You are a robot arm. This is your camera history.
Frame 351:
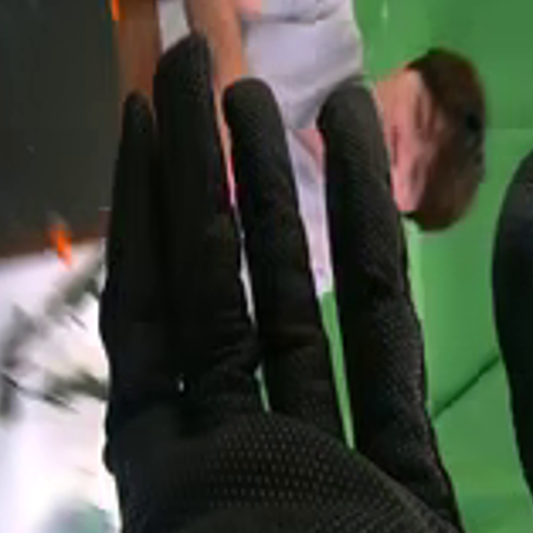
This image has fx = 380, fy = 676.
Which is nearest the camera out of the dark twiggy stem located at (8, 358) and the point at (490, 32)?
the dark twiggy stem located at (8, 358)

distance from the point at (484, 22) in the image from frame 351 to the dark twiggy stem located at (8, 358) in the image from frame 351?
140.6 cm

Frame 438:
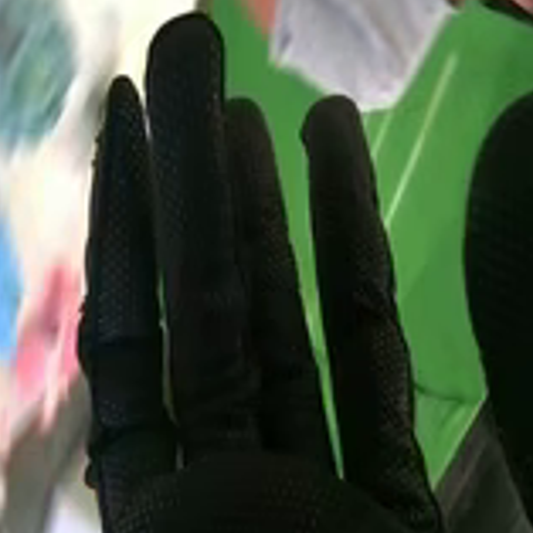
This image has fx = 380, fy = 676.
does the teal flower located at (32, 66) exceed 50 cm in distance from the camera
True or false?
false

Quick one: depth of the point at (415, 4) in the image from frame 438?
67.9 cm

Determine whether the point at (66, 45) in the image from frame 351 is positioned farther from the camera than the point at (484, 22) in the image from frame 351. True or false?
false

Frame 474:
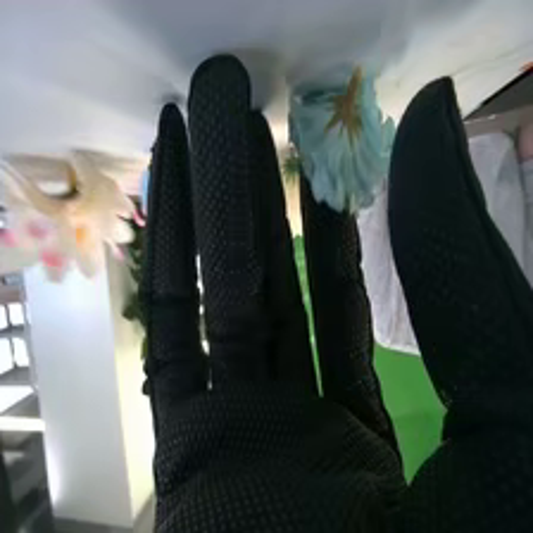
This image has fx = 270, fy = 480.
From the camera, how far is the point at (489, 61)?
13.6 cm

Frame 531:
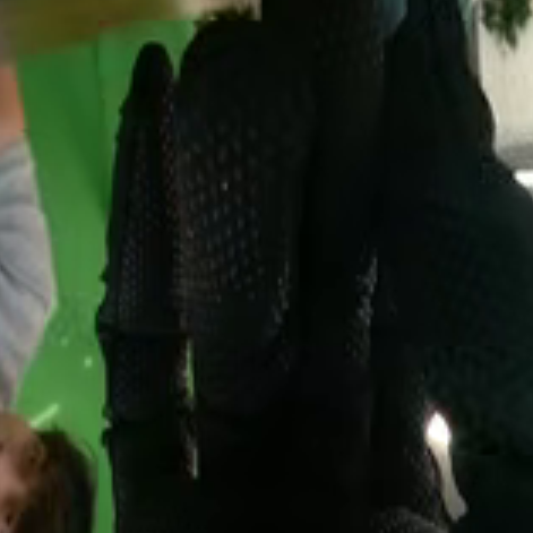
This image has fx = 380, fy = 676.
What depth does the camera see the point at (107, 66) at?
93.6 cm

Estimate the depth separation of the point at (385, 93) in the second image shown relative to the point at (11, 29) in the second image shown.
54.8 cm

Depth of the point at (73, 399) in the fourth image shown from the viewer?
100.3 cm

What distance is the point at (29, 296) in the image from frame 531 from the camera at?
67.6 cm

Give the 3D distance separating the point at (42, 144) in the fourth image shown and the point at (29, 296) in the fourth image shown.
30.6 cm

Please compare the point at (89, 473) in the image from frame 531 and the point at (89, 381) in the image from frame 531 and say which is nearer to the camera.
the point at (89, 473) in the image from frame 531

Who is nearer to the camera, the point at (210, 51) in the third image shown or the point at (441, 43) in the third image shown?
the point at (210, 51) in the third image shown

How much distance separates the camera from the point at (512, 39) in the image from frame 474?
12.1 cm

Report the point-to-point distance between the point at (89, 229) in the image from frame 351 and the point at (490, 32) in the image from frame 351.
133.9 cm

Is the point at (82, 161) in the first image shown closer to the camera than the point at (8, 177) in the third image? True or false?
false

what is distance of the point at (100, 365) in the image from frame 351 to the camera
29.6 cm

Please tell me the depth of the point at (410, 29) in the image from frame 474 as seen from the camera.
9.8 cm

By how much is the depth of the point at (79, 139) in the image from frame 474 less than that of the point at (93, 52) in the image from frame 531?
81.1 cm

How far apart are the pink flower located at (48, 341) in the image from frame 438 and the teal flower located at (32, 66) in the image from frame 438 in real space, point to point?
14.7 cm

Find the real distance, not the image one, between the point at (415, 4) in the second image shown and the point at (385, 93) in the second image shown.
9.7 cm

